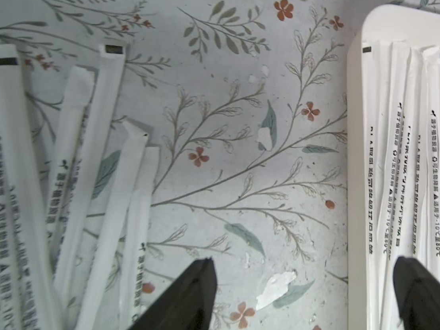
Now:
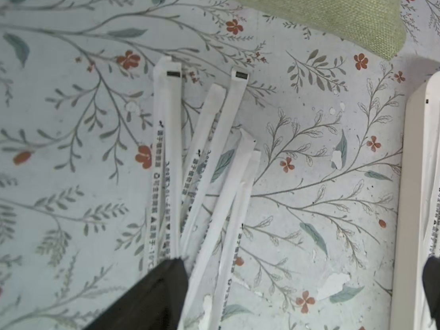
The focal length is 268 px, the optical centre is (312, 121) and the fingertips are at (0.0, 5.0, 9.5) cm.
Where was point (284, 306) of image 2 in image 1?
[216, 326]
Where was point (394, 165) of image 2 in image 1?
[338, 132]
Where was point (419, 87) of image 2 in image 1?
[358, 31]
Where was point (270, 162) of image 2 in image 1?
[175, 157]
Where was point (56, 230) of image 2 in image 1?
out of view
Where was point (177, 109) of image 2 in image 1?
[20, 111]
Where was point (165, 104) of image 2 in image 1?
out of view
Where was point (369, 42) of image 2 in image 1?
out of view
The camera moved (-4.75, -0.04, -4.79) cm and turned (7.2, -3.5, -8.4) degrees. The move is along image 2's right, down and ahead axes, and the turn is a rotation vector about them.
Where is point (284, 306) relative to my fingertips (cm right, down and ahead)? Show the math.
Match in image 1: (216, 326)
Lens distortion: small
Without the rotation = (216, 326) rotated by (-7.2, 3.5, 8.4) degrees = (191, 362)
Shift in x = 191 - 284 = -93 px
Pixels from centre = 191 - 312 = -121 px
Depth = (focal length · move right - pixels from centre · move ahead) / shift = (268 · (-4.75) - (-121) · (-4.79)) / (-93) = (-1273 - 579.59) / (-93) = -1852.59 / (-93) = 19.9 cm
Right of the camera ≈ -2.1 cm
Down from the camera ≈ 12.9 cm
From the fingertips = (right, down, depth) - fingertips = (-2.1, 12.9, 19.9) - (0.0, 5.0, 9.5) = (-2.1, 7.9, 10.4) cm
Between the fingers? no
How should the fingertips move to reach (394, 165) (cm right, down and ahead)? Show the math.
Match in image 1: (338, 132)
Lens distortion: small
Without the rotation = (338, 132) rotated by (-7.2, 3.5, 8.4) degrees = (351, 171)
Shift in x = 351 - 394 = -43 px
Pixels from centre = 351 - 312 = 39 px
Depth = (focal length · move right - pixels from centre · move ahead) / shift = (268 · (-4.75) - 39 · (-4.79)) / (-43) = (-1273 - (-186.81)) / (-43) = -1086.19 / (-43) = 25.3 cm
Right of the camera ≈ 7.8 cm
Down from the camera ≈ 3.8 cm
From the fingertips = (right, down, depth) - fingertips = (7.8, 3.8, 25.3) - (0.0, 5.0, 9.5) = (7.8, -1.2, 15.8) cm
Between the fingers? no
